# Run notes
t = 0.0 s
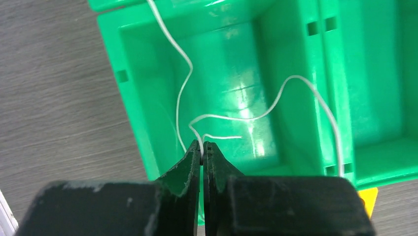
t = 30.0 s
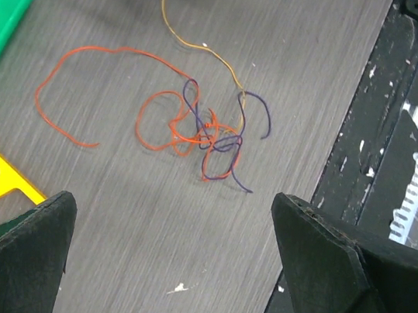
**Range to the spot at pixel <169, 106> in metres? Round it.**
About 0.38 m from the camera.

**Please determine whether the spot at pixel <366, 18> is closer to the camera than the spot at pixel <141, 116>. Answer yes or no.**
No

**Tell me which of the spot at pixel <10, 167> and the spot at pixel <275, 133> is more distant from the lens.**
It would be the spot at pixel <275, 133>.

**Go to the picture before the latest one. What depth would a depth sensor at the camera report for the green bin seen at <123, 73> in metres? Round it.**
The camera is 0.12 m from the green bin seen at <123, 73>.

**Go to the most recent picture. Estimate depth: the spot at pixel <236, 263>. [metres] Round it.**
Close to 0.38 m.

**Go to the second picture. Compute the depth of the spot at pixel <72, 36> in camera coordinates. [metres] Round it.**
Close to 0.37 m.

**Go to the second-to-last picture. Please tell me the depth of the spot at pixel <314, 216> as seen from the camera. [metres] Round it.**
Around 0.03 m.

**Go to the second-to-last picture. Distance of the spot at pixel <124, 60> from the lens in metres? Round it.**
Depth: 0.12 m.

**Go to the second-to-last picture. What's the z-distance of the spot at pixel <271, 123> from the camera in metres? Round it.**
Maybe 0.21 m.

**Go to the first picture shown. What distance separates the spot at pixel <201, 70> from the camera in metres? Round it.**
That's 0.20 m.

